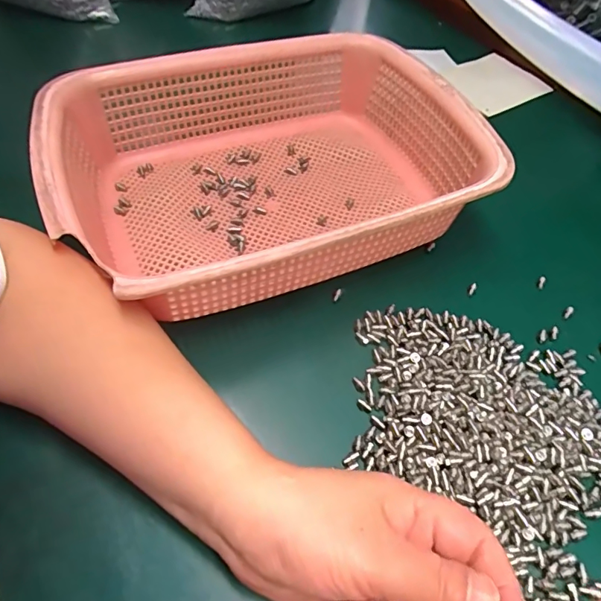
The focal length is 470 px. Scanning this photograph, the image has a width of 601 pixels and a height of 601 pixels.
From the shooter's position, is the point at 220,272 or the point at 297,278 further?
the point at 297,278

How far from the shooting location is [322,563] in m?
0.19

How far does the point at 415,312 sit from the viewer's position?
1.073ft

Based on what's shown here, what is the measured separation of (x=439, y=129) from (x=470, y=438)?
0.24 meters

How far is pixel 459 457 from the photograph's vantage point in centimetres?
26.6

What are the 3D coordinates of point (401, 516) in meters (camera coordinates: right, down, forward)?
(0.044, 0.093, 0.204)

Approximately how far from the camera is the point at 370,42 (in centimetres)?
39.7

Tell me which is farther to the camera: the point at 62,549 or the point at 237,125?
the point at 237,125

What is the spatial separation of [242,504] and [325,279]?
0.16 metres

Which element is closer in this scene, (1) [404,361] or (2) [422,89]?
(1) [404,361]

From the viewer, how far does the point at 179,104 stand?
389 millimetres

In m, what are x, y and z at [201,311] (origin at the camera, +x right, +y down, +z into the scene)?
(-0.062, 0.007, 0.299)

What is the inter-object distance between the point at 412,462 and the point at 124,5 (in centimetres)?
66.5

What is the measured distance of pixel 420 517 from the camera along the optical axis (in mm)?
205

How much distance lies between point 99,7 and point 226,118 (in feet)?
1.01

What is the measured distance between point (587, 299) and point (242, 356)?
0.26 m

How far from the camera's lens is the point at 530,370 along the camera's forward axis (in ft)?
1.00

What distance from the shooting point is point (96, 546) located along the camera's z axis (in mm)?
239

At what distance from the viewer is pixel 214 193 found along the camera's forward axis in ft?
1.27

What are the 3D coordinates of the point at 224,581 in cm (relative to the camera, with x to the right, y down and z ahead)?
(-3.7, 13.7, 23.5)

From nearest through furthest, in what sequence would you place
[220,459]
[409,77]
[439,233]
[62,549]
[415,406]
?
[220,459]
[62,549]
[415,406]
[439,233]
[409,77]

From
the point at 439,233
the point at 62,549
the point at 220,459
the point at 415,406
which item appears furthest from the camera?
the point at 439,233

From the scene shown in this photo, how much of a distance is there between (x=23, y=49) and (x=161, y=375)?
64.1 cm
